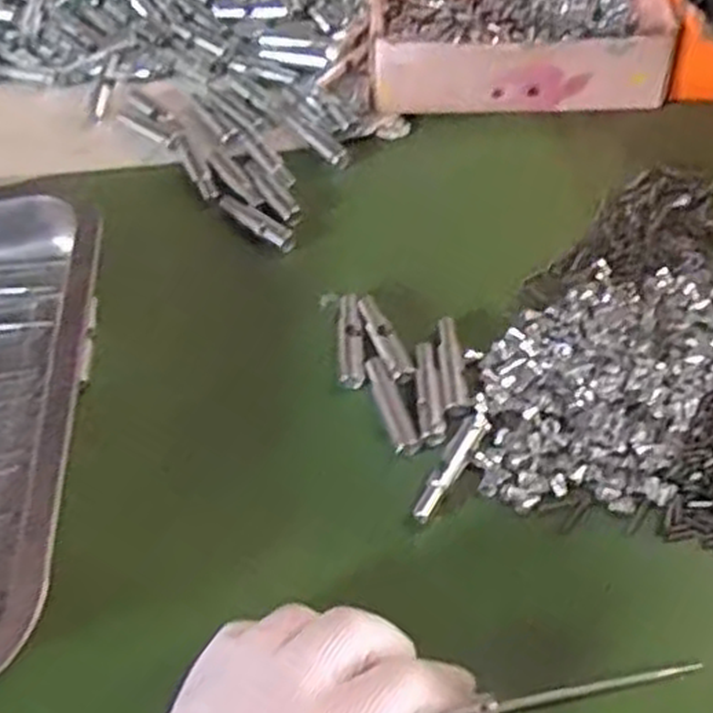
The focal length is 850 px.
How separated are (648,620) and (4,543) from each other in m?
0.27

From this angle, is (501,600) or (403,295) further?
(403,295)

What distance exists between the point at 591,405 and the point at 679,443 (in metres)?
0.04

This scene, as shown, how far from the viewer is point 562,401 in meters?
0.39

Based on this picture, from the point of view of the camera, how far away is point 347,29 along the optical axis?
52.8cm

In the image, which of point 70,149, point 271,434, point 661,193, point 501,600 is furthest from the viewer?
point 70,149

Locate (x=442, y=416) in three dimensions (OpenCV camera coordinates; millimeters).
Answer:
(41, 27, 392)

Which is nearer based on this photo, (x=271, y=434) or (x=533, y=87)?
(x=271, y=434)

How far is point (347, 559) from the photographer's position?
369 millimetres

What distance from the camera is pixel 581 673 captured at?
0.33 meters

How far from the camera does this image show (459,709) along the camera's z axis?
318mm

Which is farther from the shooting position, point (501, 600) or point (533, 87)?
point (533, 87)

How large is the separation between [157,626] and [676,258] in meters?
0.30

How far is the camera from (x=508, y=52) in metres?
0.45

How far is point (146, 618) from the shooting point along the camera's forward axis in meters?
0.36

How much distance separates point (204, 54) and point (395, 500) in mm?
325

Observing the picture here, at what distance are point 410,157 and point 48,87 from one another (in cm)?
24.6

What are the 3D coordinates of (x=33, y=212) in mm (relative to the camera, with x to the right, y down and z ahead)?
(-167, -77, 458)

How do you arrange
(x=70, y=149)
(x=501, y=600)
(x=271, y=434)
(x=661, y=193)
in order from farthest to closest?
(x=70, y=149) → (x=661, y=193) → (x=271, y=434) → (x=501, y=600)

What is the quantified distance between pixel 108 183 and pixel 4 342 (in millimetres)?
98

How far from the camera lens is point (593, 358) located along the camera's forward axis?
394mm

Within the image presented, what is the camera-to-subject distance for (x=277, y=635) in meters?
0.31

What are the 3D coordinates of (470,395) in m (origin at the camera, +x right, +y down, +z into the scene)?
(0.055, 0.018, 0.397)
